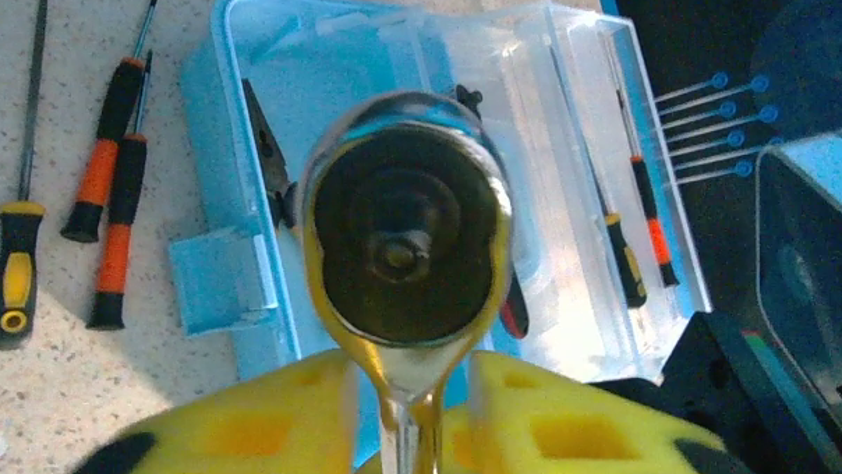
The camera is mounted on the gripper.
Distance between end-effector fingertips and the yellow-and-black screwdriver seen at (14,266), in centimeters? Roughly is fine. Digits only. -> 21
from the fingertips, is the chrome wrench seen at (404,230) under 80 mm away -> yes
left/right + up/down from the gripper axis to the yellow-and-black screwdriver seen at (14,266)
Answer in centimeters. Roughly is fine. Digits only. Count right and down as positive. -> (-16, 6)
